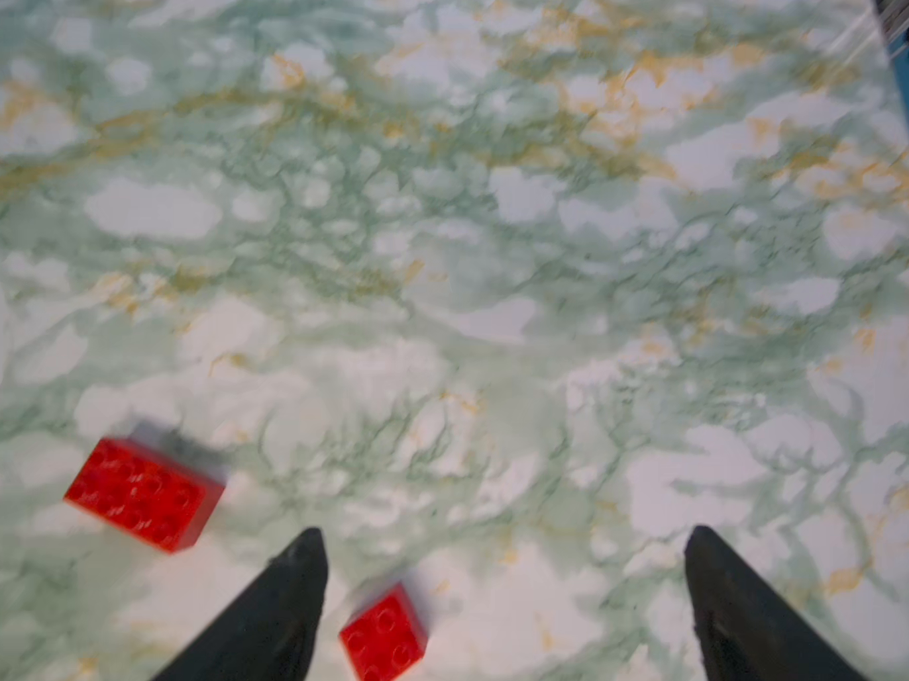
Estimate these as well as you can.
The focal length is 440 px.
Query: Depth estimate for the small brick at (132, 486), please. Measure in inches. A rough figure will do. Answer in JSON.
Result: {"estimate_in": 9}
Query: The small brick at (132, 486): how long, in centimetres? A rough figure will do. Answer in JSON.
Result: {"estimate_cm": 7}
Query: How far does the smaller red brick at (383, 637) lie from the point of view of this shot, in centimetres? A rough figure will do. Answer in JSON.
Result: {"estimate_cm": 22}
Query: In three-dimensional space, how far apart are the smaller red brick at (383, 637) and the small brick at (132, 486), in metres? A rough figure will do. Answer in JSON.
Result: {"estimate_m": 0.15}
